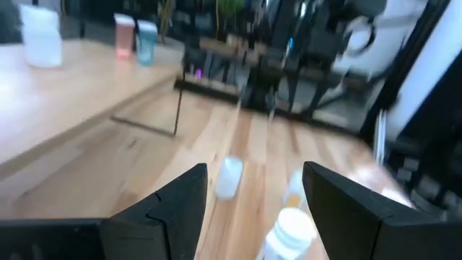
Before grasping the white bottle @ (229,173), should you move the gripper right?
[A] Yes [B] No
[B]
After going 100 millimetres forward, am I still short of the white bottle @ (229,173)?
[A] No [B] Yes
[B]
